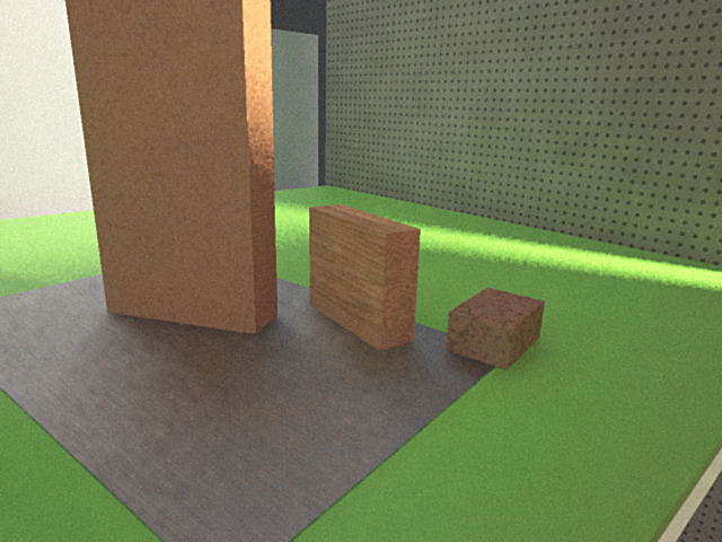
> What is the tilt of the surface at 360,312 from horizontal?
Approximately 90°.
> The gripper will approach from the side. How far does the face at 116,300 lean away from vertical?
Approximately 0°.
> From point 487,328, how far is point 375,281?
Approximately 78 mm.
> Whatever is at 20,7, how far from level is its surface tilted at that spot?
Approximately 90°.
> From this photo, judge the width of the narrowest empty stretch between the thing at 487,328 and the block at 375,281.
Approximately 25 mm.
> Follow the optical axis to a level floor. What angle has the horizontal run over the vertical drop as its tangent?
Approximately 72°.
